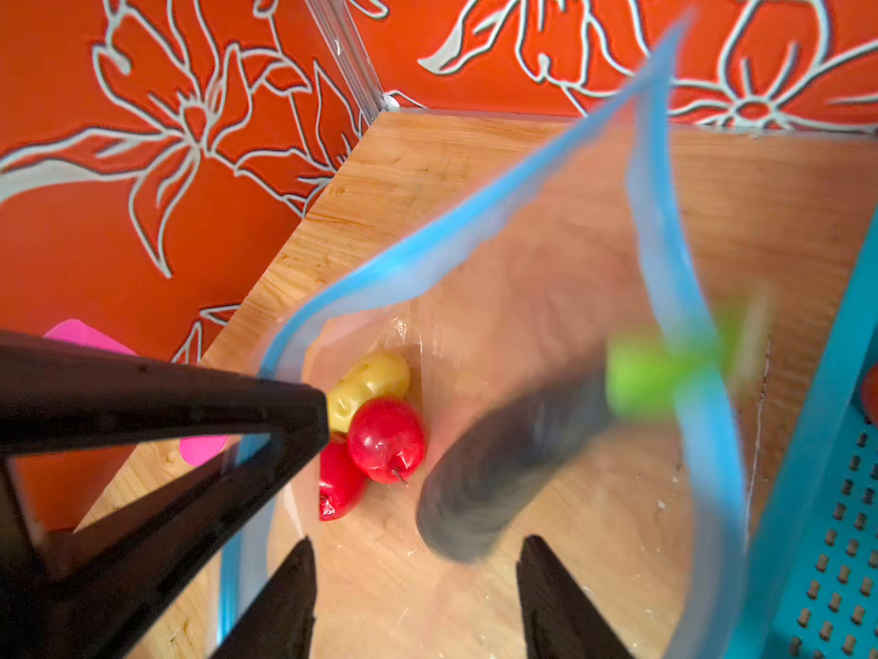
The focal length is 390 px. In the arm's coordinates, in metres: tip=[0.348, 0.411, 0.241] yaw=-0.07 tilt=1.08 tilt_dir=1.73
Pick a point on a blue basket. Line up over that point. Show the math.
Blue basket: pixel (866, 598)
Going straight down, the gripper lands at: (542, 582)
Error right in the image ≈ 0.169 m
Error up in the image ≈ -0.009 m
Image right, in the arm's axes = (cos(yaw), sin(yaw)) = (cos(-0.07), sin(-0.07)) = (0.998, -0.070)
Image up, in the arm's axes = (-sin(yaw), cos(yaw)) = (0.070, 0.998)
Move = error right * image right + error up * image up = 0.169 * (0.998, -0.070) + (-0.009) * (0.070, 0.998) = (0.168, -0.021) m
Target = tip + move = (0.348, 0.411) + (0.168, -0.021) = (0.516, 0.390) m
Distance to move = sqrt(0.168^2 + (-0.021)^2) = 0.169 m
Lined up before the move (within 0.02 m)? 0.169 >= 0.02, so no
